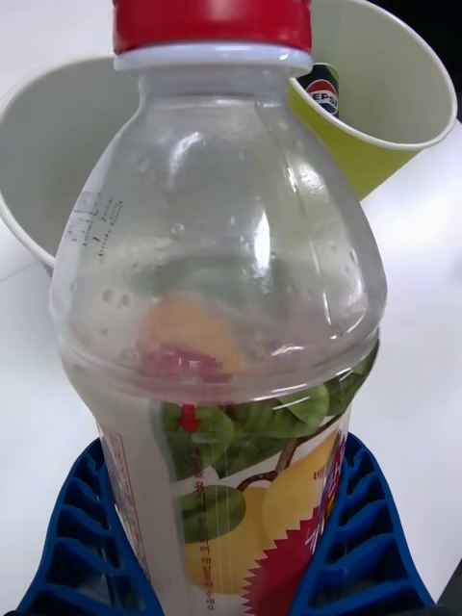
Checking: how far is the point at (425, 177) from my camera right now? No need to be exact. Use a full sentence. The depth of the point at (425, 177) is 67 cm.
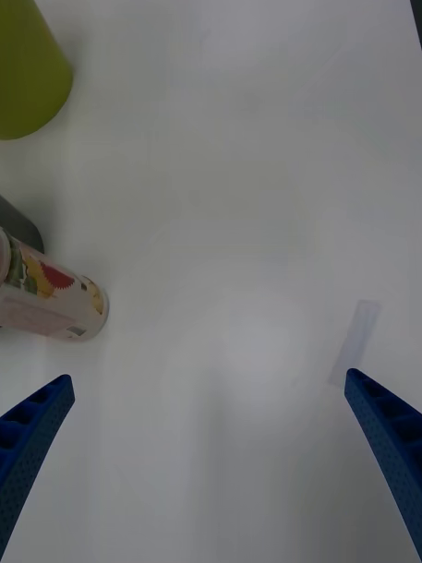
Checking: how far is the point at (179, 244) from my camera right now? No need to be exact. Use a full sentence. The depth of the point at (179, 244) is 38 cm.
